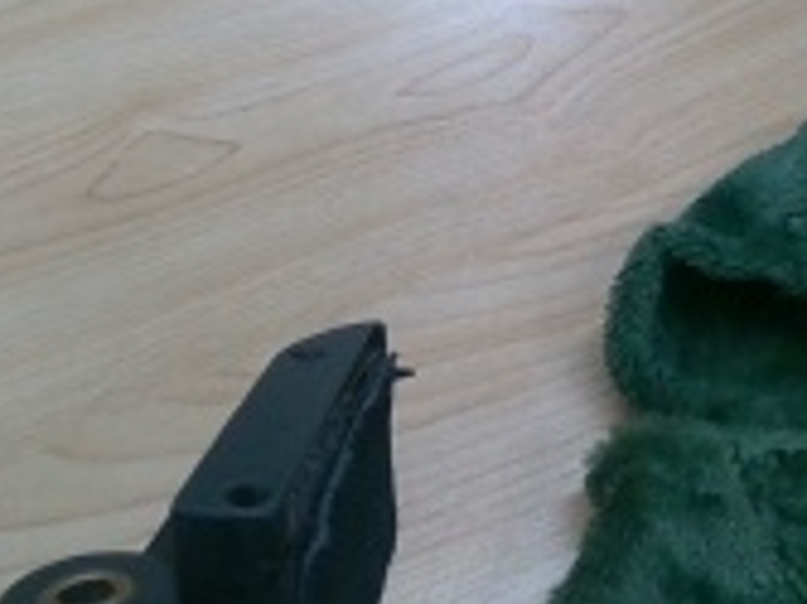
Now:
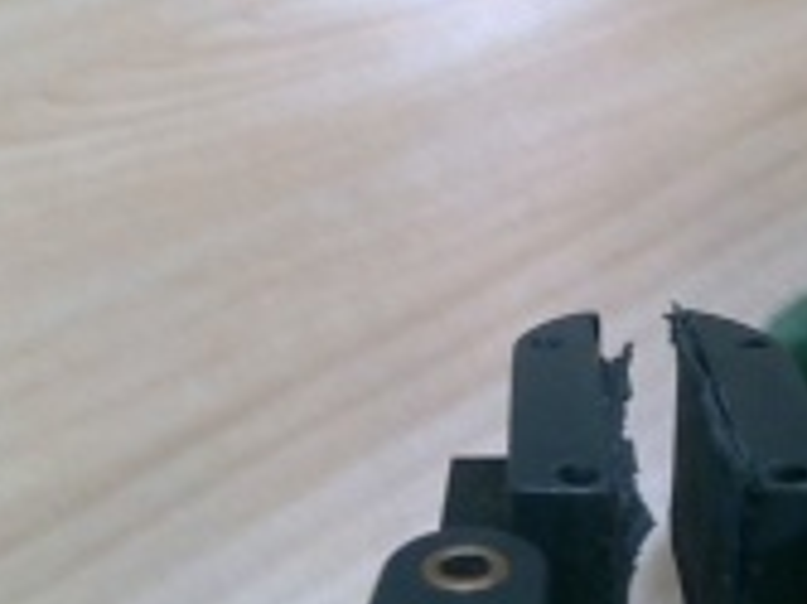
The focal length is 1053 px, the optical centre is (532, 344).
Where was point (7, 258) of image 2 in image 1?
out of view
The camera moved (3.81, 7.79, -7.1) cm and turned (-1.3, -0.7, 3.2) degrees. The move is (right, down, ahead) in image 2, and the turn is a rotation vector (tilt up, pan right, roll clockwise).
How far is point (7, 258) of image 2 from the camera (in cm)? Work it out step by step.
In image 1: out of view, so can't triangulate
Depth by eye ≈ 22.7 cm
